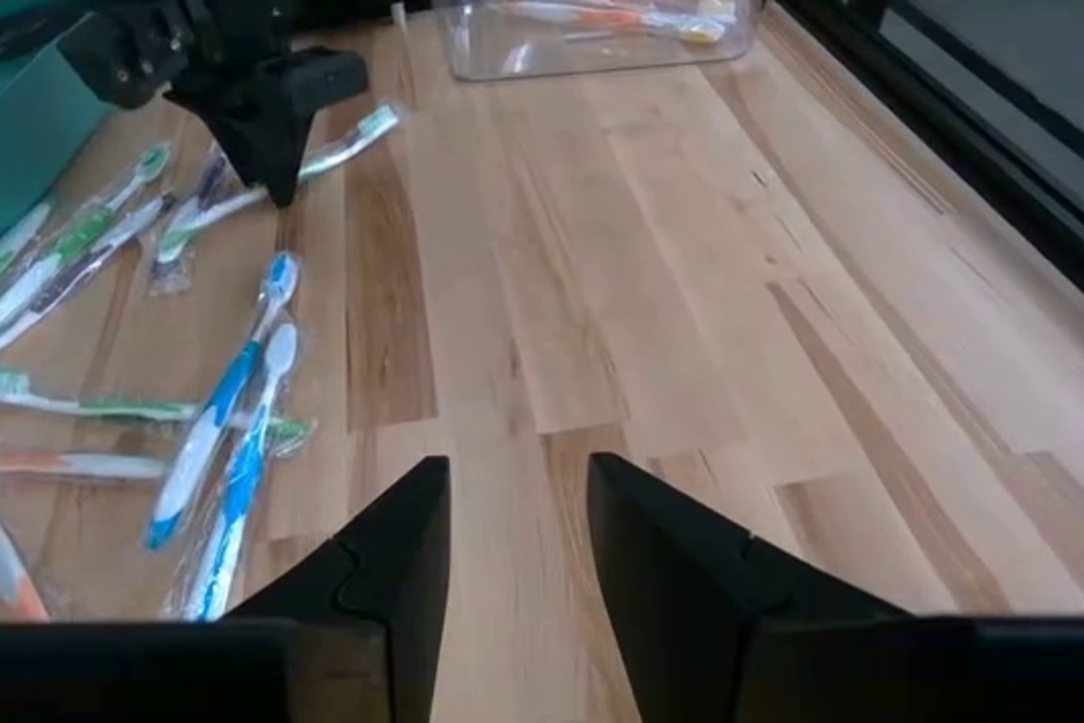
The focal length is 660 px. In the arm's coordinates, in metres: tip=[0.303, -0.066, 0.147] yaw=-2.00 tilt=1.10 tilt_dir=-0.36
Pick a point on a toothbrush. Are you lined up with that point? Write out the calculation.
Toothbrush: pixel (191, 466)
Where the gripper would land if lowered straight down: (553, 721)
Offset right in the image ≈ -0.147 m
Offset up in the image ≈ 0.095 m
Image right, in the arm's axes = (cos(yaw), sin(yaw)) = (cos(-2.00), sin(-2.00)) = (-0.416, -0.909)
Image up, in the arm's axes = (-sin(yaw), cos(yaw)) = (0.909, -0.416)
Move = offset right × image right + offset up × image up = -0.147 × (-0.416, -0.909) + 0.095 × (0.909, -0.416) = (0.148, 0.094) m
New position = tip + move = (0.303, -0.066) + (0.148, 0.094) = (0.451, 0.028) m
Length of the move = √(0.148² + 0.094²) = 0.175 m
Lined up (within 0.02 m)? 0.175 ≥ 0.02, so no
